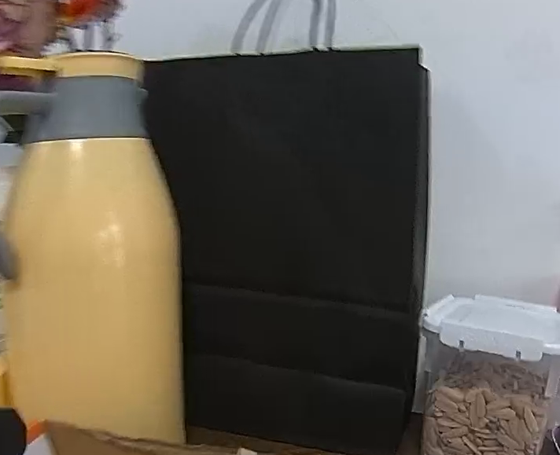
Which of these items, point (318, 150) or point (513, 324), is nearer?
point (513, 324)

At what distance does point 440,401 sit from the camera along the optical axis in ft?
1.39

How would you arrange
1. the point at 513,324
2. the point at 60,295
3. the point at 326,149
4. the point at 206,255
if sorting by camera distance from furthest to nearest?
1. the point at 206,255
2. the point at 326,149
3. the point at 513,324
4. the point at 60,295

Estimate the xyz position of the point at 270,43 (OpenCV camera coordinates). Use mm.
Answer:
(-8, -187, 573)

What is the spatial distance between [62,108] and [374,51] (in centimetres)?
22.8

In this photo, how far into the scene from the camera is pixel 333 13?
552mm

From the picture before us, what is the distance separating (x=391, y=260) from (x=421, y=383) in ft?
0.37

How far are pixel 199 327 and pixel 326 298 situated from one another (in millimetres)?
120

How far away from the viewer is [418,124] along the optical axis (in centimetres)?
41.8

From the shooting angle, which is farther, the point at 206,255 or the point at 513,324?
the point at 206,255

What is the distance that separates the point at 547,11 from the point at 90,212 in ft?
1.44

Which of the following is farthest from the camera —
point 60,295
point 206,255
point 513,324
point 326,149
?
point 206,255

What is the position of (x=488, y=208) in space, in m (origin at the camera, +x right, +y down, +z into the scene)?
(0.193, -0.023, 0.523)

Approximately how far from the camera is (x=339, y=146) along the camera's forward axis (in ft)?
1.47

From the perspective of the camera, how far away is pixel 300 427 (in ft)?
1.55

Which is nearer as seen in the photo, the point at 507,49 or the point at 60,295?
the point at 60,295

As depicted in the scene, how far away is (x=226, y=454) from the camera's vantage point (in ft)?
1.03

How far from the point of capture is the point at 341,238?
453 millimetres

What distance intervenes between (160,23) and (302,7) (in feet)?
0.51

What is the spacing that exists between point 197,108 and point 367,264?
0.20 metres

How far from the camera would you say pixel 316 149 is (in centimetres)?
45.7

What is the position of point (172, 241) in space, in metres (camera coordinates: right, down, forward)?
(-0.077, 0.009, 0.421)

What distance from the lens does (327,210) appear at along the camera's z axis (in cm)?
45.7
